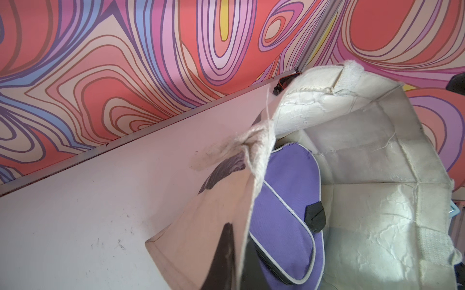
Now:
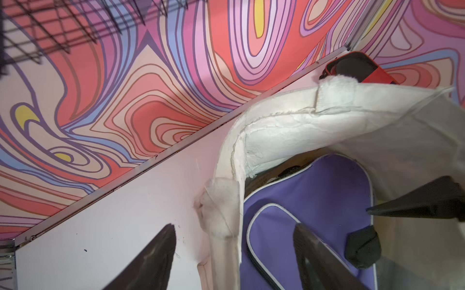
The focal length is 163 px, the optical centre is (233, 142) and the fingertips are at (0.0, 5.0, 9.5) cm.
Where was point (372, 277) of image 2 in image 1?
[321, 238]
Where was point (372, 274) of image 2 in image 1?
[320, 236]
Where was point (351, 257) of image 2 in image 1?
[309, 223]
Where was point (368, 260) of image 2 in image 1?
[318, 226]
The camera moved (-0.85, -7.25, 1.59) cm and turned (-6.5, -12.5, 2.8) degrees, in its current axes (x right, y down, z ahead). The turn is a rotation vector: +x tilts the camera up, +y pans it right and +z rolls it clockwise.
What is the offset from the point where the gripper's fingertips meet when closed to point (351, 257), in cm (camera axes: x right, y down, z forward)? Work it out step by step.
Same point in image 1: (309, 223)
Lens distortion: small
Corrected for the turn = (309, 223) rotated by (6.5, 12.5, -2.8) degrees = (357, 205)
Parallax in y = 205 - 257 = -52 px
Pixels from centre = 205 - 142 = 63 px
Depth = (focal length * move down - pixels from centre * move ahead) / parallax = (163 * (-7.25) - 63 * 1.59) / (-52) = (-1181.75 - 100.17) / (-52) = -1281.92 / (-52) = 24.7 cm
Right of the camera ~ 18.1 cm
Down from the camera ~ 16.4 cm
From the fingertips = (right, down, depth) - fingertips = (18.1, 16.4, 24.7) - (0.0, 5.0, 9.5) = (18.1, 11.4, 15.2) cm
Would closing now pinch that exact spot? no
